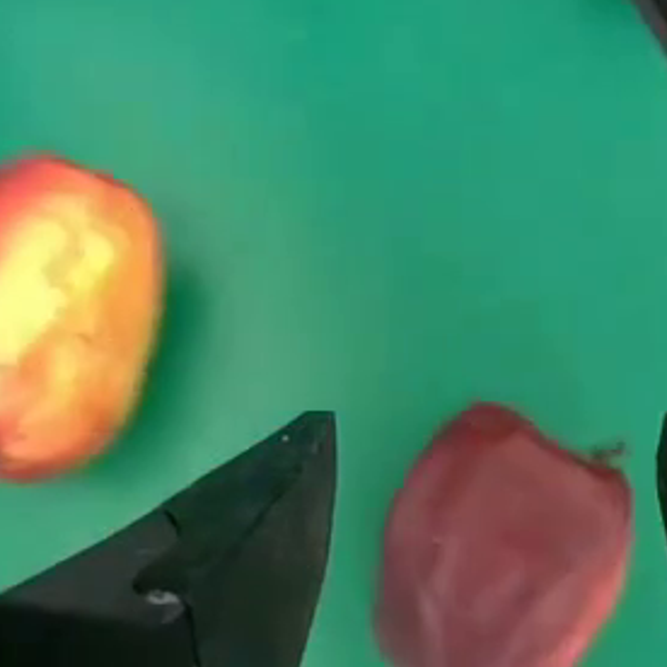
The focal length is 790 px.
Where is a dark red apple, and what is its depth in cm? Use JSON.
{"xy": [501, 559], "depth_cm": 18.9}
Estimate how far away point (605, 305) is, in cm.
26.7
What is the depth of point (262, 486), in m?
0.079
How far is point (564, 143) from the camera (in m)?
0.281
